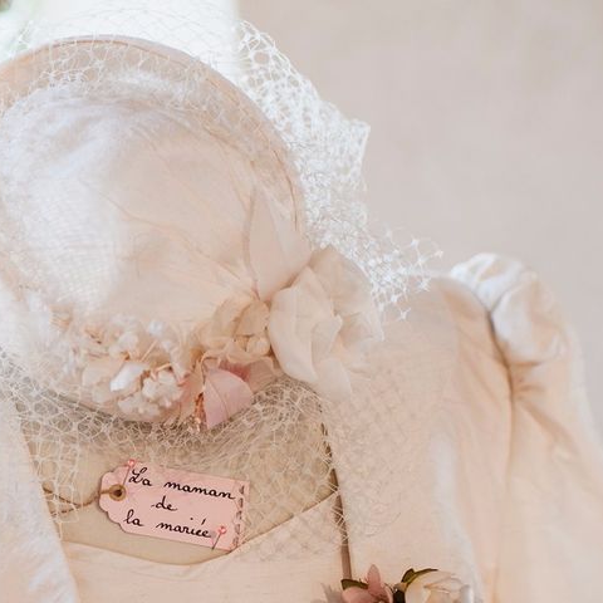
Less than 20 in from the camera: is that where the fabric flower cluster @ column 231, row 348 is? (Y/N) N
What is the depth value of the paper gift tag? about 39.4 in
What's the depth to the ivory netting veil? about 36.4 in
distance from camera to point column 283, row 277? about 37.1 in
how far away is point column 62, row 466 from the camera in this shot about 38.9 in
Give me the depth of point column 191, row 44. about 40.5 in
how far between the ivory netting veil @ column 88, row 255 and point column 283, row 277 about 4.4 in
